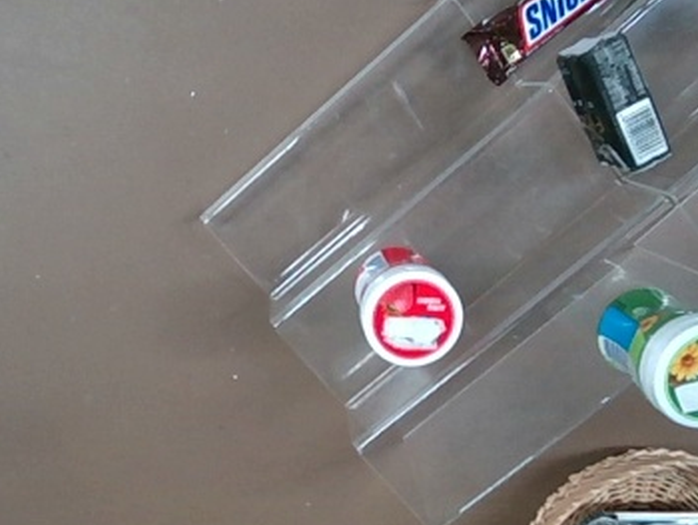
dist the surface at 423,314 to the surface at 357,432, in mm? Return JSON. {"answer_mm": 169}
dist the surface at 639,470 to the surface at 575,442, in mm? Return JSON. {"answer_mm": 50}
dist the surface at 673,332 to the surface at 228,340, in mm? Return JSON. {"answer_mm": 323}
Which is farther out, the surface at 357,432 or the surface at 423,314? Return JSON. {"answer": "surface at 357,432"}
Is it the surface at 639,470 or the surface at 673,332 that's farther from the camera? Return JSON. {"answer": "surface at 639,470"}
